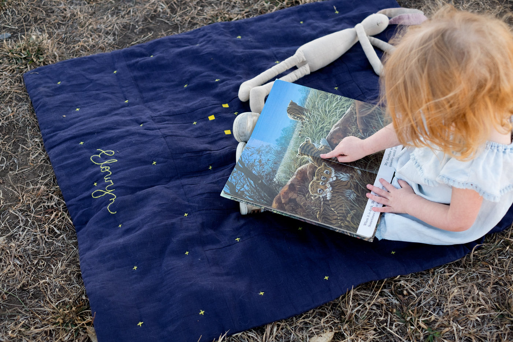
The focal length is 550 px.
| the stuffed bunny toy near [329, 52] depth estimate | 1.194m. |
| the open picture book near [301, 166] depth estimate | 0.999m. |
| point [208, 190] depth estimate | 1.039m. |
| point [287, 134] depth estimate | 1.036m. |
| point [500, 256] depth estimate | 0.972m. |
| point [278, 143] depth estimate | 1.026m. |
